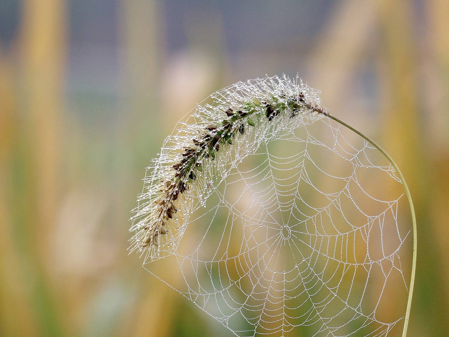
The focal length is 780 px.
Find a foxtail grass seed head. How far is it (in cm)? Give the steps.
Position in the image: (213, 152)
Opposite edges: (130, 247), (296, 77)
Span in the image = √((296 − 130)² + (247 − 77)²) = 238 px
Actual span ≈ 6.9 cm
Distance from the camera = focal length × actual span ÷ span in the image = 780 × 6.9 ÷ 238 = 22.6 cm
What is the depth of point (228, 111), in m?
0.226
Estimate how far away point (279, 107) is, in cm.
21.9
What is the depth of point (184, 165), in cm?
22.4
